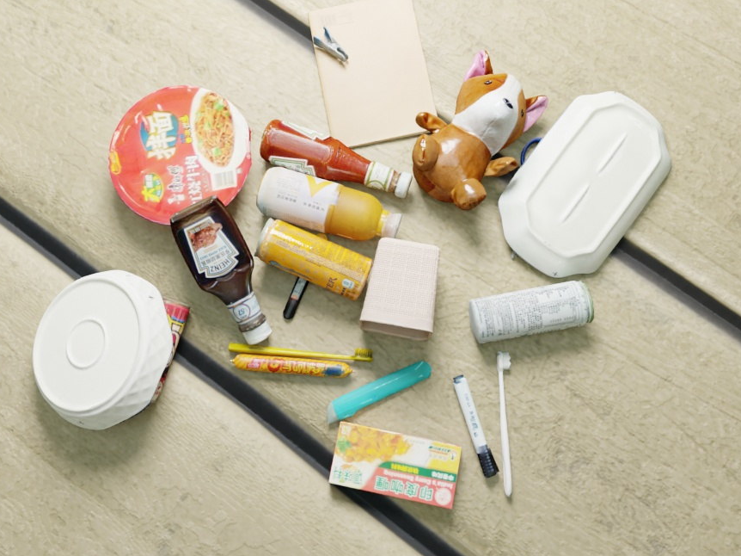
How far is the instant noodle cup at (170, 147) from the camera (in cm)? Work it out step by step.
Opposite edges: (108, 156), (251, 155)
True size across the view ≈ 19.4 cm
Size in the image = √((251 - 108)² + (156 - 155)²) = 143 px
Focal length ≈ 790 px
Depth = focal length · true size / size in the image = 790 · 19.4 / 143 = 107.2 cm
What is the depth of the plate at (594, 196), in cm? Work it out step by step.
Opposite edges: (643, 107), (526, 262)
True size across the view ≈ 25.3 cm
Size in the image = √((643 - 526)² + (262 - 107)²) = 194 px
Depth = focal length · true size / size in the image = 790 · 25.3 / 194 = 103.0 cm
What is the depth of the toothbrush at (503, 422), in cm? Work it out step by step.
Opposite edges: (503, 351), (505, 495)
True size across the view ≈ 18.2 cm
Size in the image = √((505 - 503)² + (495 - 351)²) = 144 px
Depth = focal length · true size / size in the image = 790 · 18.2 / 144 = 99.8 cm
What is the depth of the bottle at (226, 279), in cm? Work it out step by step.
Opposite edges: (191, 205), (261, 343)
True size across the view ≈ 19.8 cm
Size in the image = √((261 - 191)² + (343 - 205)²) = 155 px
Depth = focal length · true size / size in the image = 790 · 19.8 / 155 = 100.9 cm
